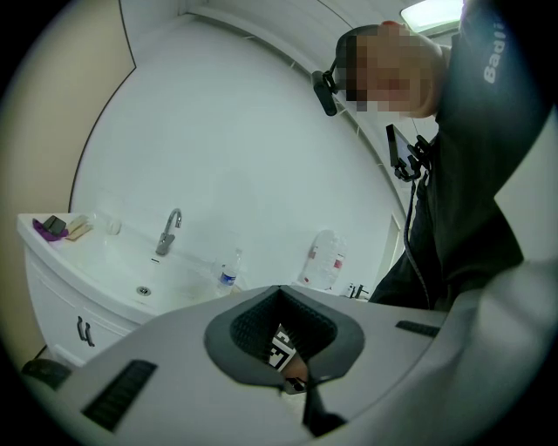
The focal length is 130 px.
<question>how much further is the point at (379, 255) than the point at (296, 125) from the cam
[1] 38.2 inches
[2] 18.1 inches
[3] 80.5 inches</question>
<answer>1</answer>
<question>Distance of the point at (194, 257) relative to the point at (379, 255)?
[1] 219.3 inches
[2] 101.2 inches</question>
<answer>2</answer>
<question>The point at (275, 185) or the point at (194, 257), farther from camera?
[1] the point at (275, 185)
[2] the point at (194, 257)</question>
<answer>1</answer>
